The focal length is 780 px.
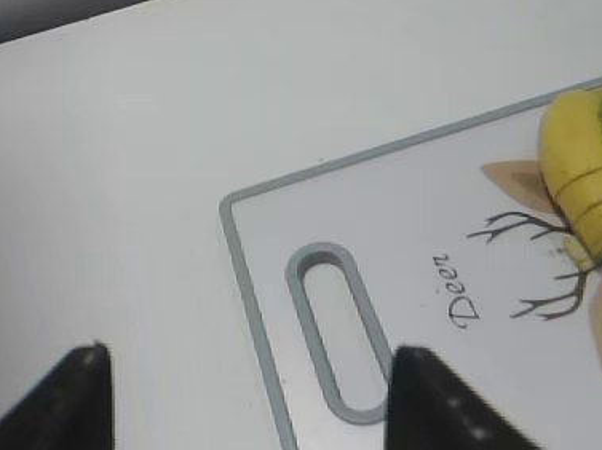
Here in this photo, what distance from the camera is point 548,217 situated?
442 mm

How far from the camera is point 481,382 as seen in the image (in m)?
0.391

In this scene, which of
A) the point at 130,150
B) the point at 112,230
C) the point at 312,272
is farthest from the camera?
the point at 130,150

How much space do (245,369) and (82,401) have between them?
1.061 feet

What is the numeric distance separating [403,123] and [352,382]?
18.0 centimetres

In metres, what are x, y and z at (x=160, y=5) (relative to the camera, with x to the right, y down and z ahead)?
(-0.113, -0.177, 0.621)

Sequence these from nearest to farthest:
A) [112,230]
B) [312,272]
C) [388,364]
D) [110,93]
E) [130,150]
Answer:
[388,364] < [312,272] < [112,230] < [130,150] < [110,93]

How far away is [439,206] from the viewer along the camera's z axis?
45.6cm

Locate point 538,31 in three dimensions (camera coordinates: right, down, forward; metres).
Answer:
(0.157, -0.129, 0.537)

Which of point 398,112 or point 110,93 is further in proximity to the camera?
point 110,93

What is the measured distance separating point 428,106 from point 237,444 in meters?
0.247

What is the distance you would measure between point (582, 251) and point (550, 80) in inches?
5.34

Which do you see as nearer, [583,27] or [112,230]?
[112,230]

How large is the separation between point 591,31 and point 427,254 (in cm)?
20.7

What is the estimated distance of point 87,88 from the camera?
57.3cm

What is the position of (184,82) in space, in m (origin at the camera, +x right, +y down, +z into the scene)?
(-0.084, -0.104, 0.561)

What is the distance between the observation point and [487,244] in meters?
0.437

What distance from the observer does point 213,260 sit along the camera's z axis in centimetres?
46.2

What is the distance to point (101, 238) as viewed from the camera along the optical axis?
484 mm

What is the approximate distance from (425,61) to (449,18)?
0.046m

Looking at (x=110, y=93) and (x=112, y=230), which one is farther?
(x=110, y=93)

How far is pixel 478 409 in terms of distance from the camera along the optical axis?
0.100m

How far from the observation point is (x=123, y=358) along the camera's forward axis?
1.417ft
